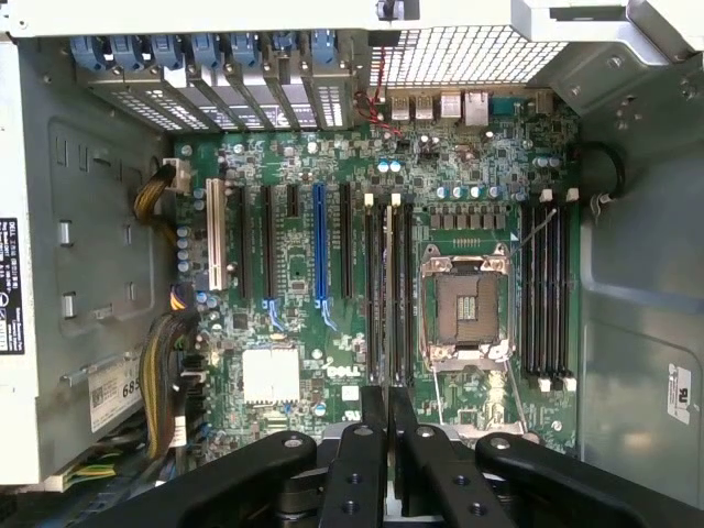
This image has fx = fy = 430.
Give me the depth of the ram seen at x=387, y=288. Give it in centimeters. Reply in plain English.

Roughly 34.4 centimeters.

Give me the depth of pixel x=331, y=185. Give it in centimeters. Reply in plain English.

Roughly 34.3 centimeters.

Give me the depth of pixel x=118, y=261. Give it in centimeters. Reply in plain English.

Roughly 27.4 centimeters.

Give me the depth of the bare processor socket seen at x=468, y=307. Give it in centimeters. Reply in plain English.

Roughly 34.5 centimeters.

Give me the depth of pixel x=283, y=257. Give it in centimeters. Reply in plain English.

Roughly 34.7 centimeters.

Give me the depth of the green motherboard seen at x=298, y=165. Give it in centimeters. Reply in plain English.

Roughly 34.3 centimeters.

